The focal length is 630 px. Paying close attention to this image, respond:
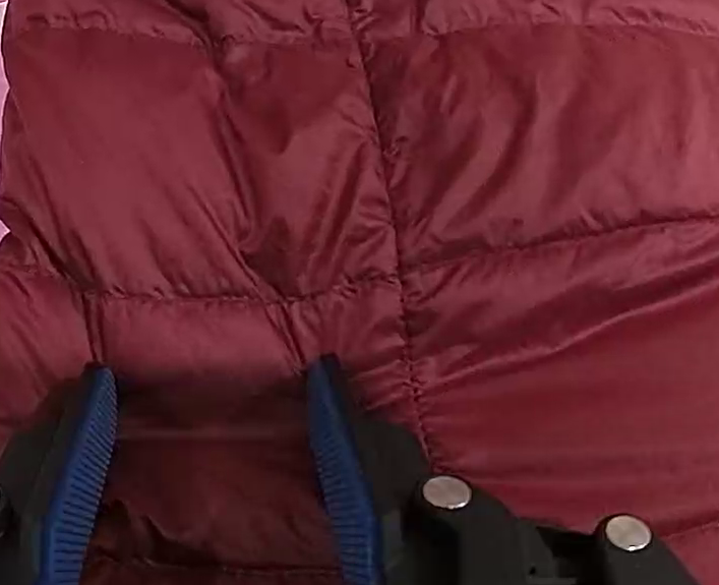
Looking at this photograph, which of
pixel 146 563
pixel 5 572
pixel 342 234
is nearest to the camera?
pixel 5 572

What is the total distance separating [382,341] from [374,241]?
0.02m

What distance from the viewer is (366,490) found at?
8.7 cm

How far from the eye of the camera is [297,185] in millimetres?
132

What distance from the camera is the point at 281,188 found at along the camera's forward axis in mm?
131

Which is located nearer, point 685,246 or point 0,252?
point 0,252

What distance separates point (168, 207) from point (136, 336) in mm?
28

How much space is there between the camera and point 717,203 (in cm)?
15.0

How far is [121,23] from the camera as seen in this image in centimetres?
14.1

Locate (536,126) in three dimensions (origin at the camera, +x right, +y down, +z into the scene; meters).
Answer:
(0.044, -0.038, 0.143)

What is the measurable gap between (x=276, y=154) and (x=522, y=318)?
65 mm

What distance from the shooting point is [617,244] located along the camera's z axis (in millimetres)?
142

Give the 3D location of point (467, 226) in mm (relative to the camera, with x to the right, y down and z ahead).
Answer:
(24, -14, 136)

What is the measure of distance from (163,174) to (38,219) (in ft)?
0.09

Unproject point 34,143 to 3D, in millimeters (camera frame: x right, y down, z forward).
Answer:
(-71, -32, 121)

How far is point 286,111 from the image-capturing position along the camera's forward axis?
137 millimetres

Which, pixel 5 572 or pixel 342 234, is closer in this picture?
pixel 5 572

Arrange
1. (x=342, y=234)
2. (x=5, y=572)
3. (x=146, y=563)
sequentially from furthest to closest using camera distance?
(x=342, y=234) > (x=146, y=563) > (x=5, y=572)

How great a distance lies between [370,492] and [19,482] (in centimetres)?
5.0

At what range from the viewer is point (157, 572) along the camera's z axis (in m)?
0.11

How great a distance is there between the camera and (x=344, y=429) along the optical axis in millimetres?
101

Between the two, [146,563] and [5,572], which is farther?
[146,563]

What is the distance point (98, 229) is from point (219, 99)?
0.04 m
